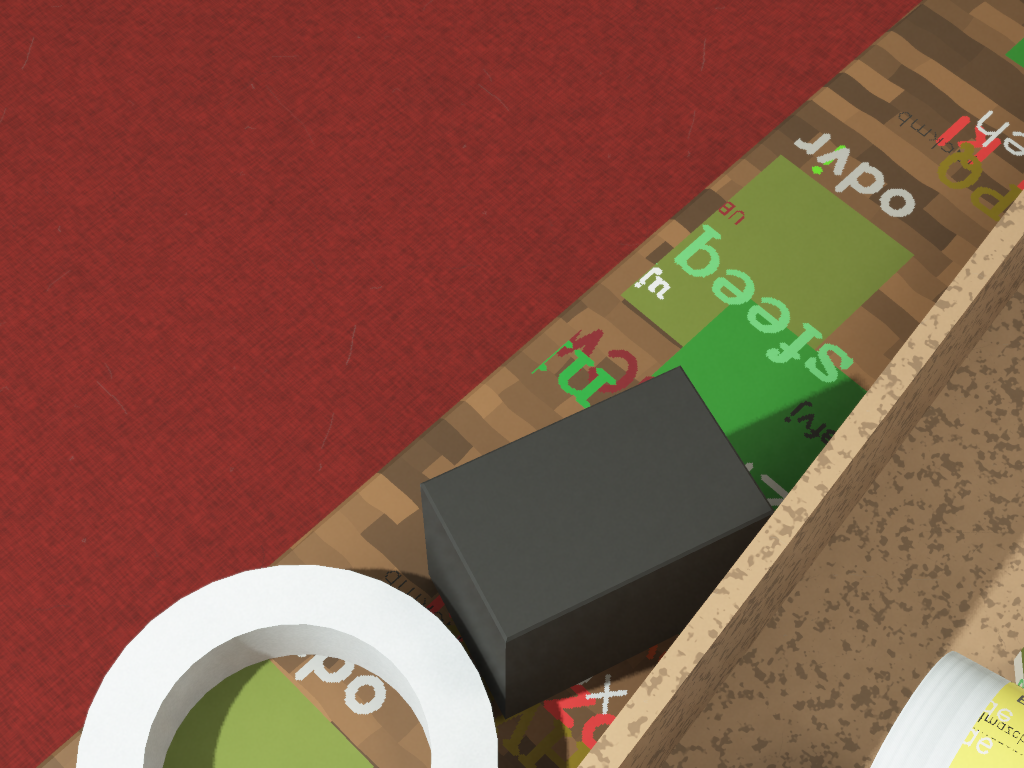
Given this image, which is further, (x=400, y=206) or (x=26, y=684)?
(x=400, y=206)

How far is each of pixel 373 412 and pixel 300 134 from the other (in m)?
0.263

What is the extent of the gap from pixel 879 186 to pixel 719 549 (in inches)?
7.03

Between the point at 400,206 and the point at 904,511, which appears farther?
the point at 400,206

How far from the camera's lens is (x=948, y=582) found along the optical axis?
496 millimetres

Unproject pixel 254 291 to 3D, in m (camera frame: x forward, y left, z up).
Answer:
(1.296, 0.196, 0.071)

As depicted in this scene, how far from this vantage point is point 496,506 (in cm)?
44.1

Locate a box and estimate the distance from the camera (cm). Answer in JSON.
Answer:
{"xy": [589, 537], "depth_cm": 43.7}

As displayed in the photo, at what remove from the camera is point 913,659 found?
0.484m

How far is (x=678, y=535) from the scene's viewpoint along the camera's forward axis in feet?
1.435

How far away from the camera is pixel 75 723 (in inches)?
44.49

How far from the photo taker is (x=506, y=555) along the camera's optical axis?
0.435 metres

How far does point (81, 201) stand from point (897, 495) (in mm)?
959

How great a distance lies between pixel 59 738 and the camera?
112.5cm

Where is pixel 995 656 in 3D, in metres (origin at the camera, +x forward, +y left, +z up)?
(0.485, -0.138, -0.078)

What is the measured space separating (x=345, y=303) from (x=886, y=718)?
86.1cm

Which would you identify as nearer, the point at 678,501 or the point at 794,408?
the point at 678,501

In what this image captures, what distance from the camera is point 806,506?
0.428 metres
